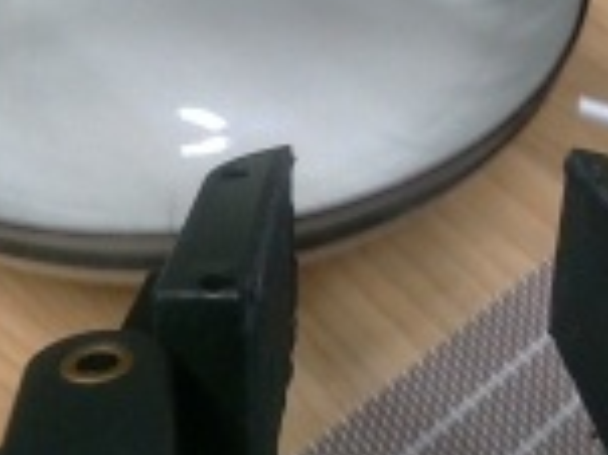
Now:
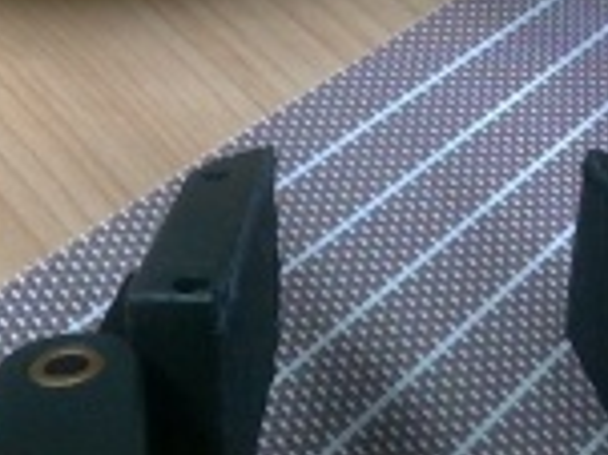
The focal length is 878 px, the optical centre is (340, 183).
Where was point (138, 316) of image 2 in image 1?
on the gripper
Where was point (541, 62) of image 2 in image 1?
out of view
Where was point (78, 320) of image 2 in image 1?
out of view
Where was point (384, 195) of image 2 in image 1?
out of view
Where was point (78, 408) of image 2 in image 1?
on the gripper
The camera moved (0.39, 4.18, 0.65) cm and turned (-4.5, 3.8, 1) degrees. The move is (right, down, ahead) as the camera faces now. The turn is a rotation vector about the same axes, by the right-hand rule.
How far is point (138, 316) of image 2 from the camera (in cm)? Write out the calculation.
In image 1: it moves with the camera, so can't triangulate
Depth ~ 7.2 cm
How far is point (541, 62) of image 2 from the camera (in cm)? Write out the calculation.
In image 1: out of view, so can't triangulate
Depth ~ 17.3 cm
